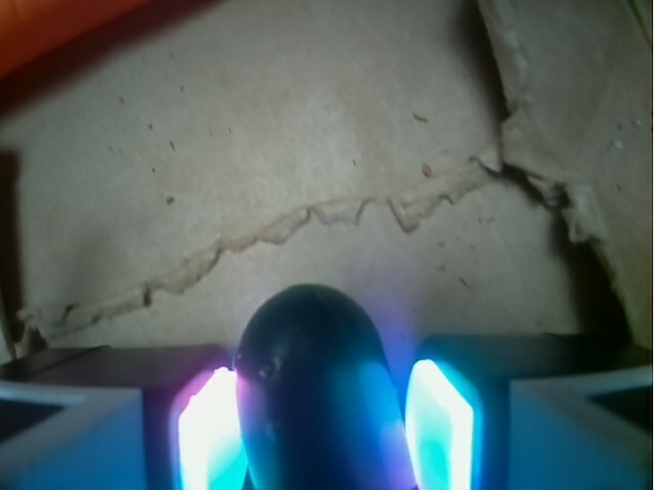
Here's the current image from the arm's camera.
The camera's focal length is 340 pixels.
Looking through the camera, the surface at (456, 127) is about 66 millimeters away.
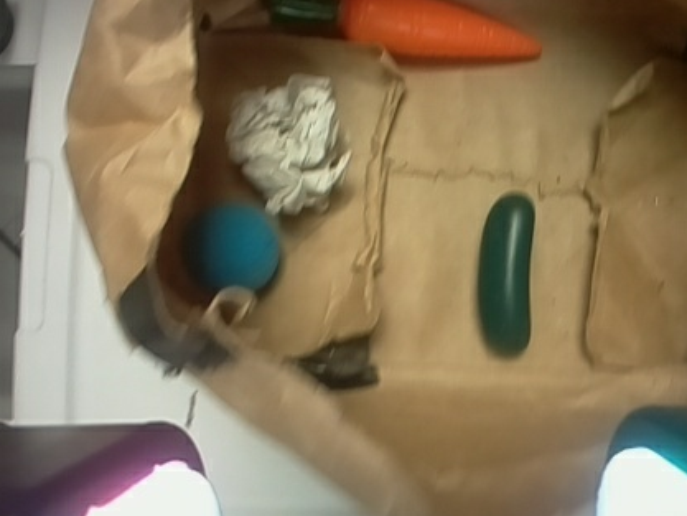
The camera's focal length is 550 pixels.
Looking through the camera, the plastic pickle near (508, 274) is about 236 millimeters away.
